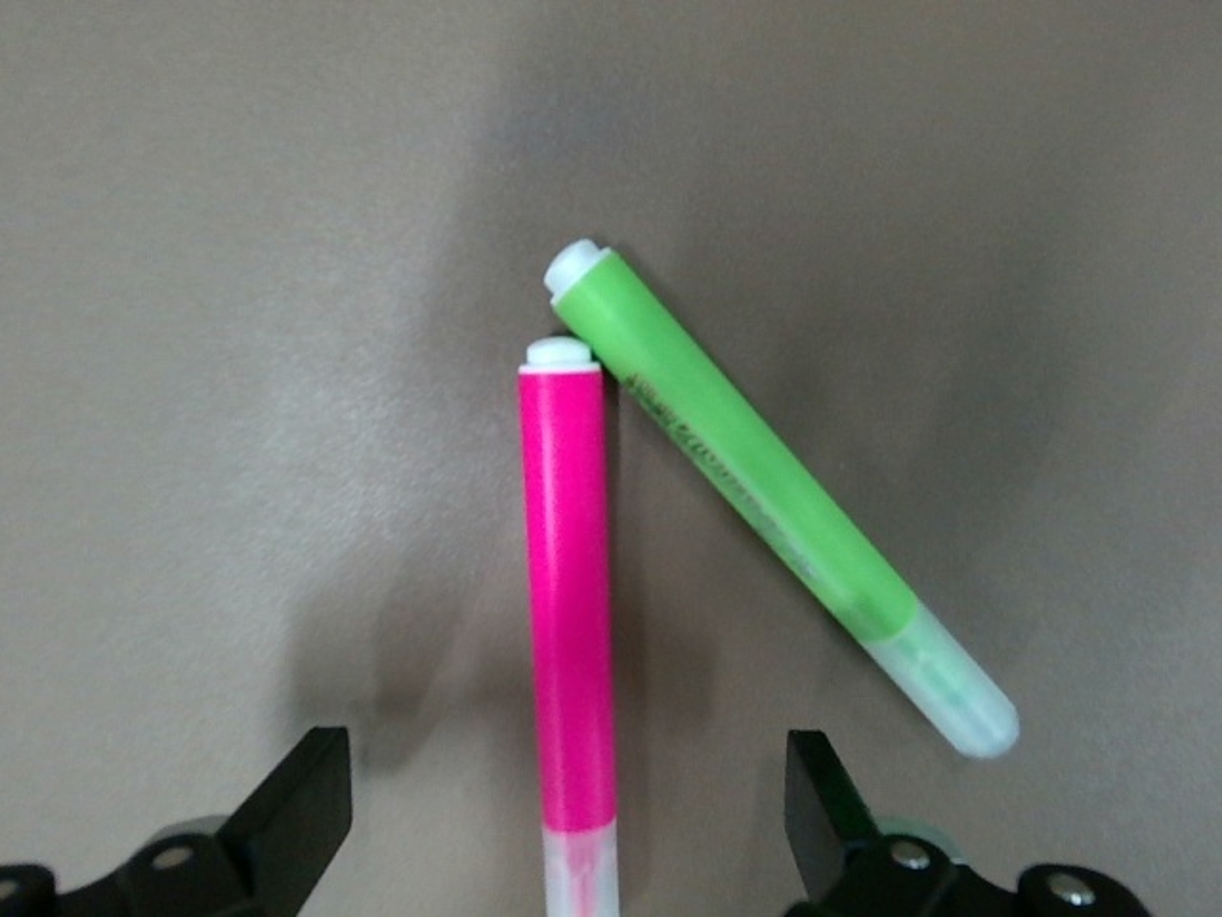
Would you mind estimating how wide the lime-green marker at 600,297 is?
1.5 cm.
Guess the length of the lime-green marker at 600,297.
13.3 cm.
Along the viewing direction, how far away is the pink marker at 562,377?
13.4 cm.
